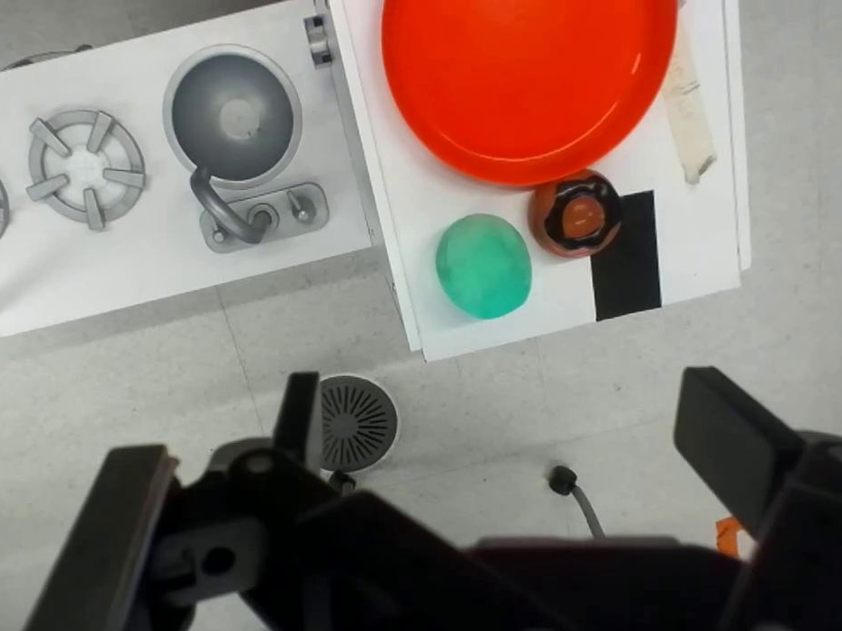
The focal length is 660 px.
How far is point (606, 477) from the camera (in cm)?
148.7
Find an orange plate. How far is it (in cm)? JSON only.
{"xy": [526, 77], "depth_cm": 42.8}
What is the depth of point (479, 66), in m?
0.424
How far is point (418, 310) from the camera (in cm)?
48.0
